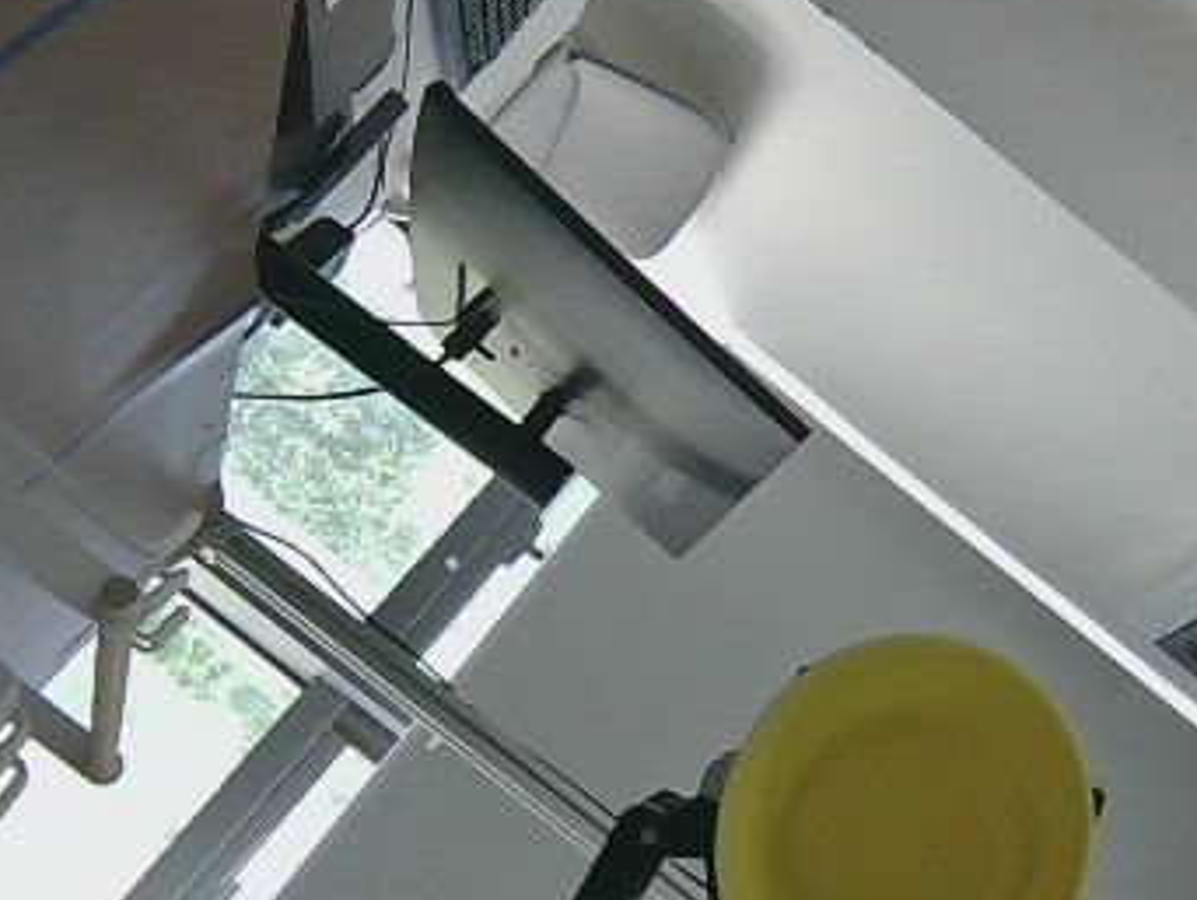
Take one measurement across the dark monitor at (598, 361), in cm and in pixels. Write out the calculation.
True span ≈ 31.1 cm
Endpoints: (409, 185), (740, 492)
Span in the image = √((740 − 409)² + (492 − 185)²) = 451 px
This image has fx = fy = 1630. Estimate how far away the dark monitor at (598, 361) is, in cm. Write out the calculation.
Depth = focal length × true span / span in the image = 1630 × 31.1 / 451 = 112.4 cm
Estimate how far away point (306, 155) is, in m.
1.190
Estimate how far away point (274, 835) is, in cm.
265.6
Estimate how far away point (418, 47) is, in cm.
136.3
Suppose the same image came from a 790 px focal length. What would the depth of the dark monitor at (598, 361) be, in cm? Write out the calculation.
Depth = focal length × true span / span in the image = 790 × 31.1 / 451 = 54.5 cm
